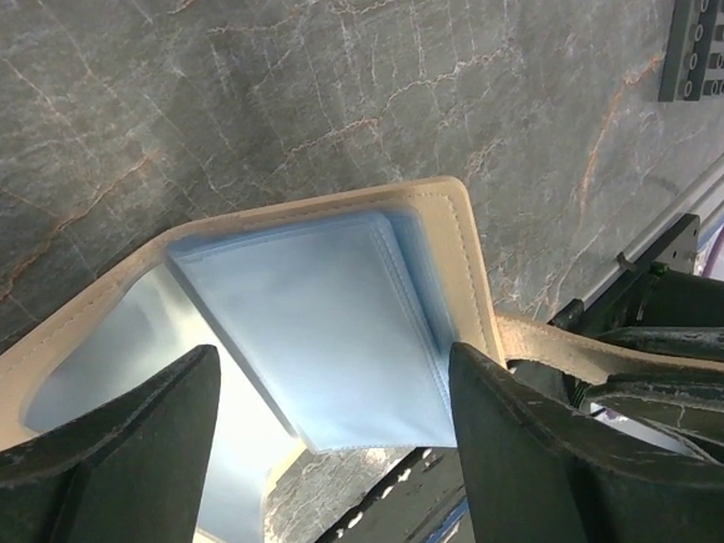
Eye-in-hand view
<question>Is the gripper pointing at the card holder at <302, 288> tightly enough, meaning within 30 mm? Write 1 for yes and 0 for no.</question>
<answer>1</answer>
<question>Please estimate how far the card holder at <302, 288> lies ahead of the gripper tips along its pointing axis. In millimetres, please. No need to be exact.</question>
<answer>about 13 mm</answer>
